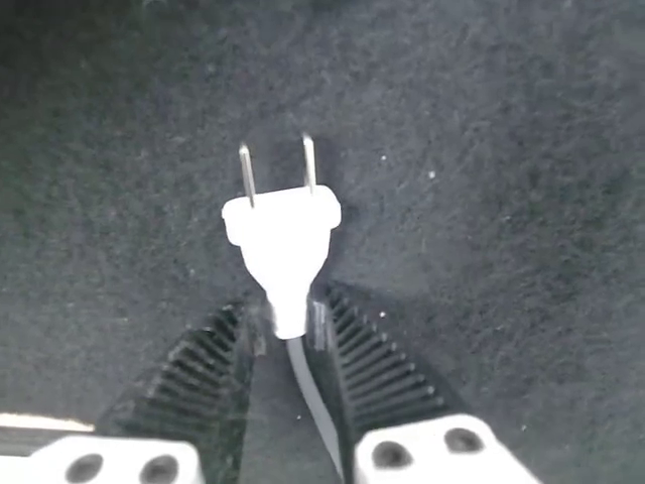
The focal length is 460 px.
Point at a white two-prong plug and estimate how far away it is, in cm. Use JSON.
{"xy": [282, 237], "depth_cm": 10.5}
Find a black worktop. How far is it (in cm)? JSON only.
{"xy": [505, 152], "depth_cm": 10.4}
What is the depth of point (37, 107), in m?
0.099
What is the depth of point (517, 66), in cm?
9.6
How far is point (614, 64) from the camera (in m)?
0.096
